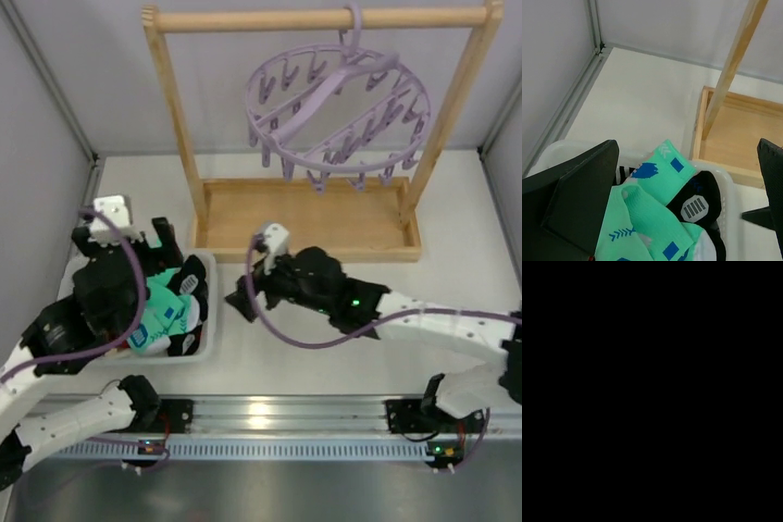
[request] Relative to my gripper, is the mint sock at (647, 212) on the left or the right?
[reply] left
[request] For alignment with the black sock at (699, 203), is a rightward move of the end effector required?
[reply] Yes
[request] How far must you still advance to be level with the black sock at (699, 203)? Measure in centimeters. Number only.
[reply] 7.1
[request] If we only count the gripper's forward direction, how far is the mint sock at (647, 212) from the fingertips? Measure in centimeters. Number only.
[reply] 4.6
